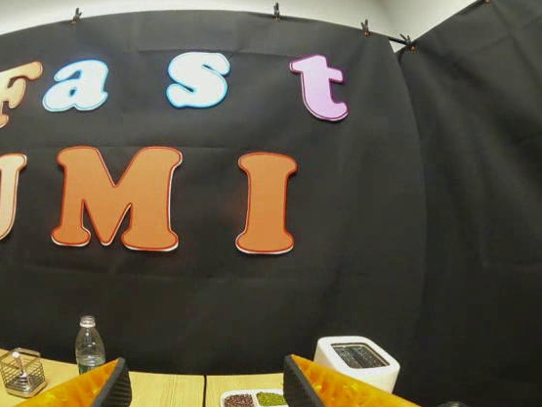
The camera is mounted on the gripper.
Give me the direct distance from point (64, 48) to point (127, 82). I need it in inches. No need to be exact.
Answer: 13 inches
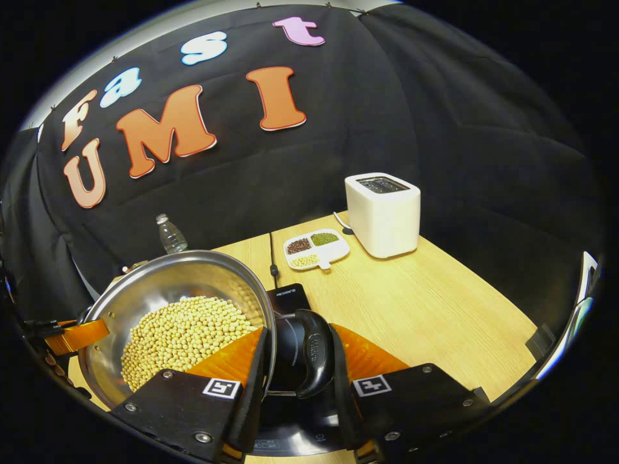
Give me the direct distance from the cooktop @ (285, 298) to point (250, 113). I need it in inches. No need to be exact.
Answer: 27 inches
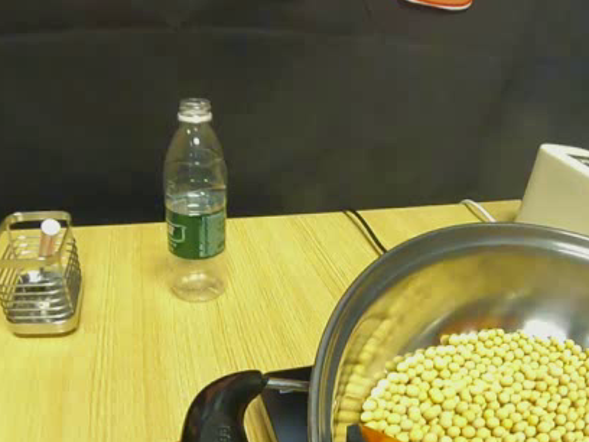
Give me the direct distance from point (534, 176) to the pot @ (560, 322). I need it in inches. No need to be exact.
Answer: 16 inches
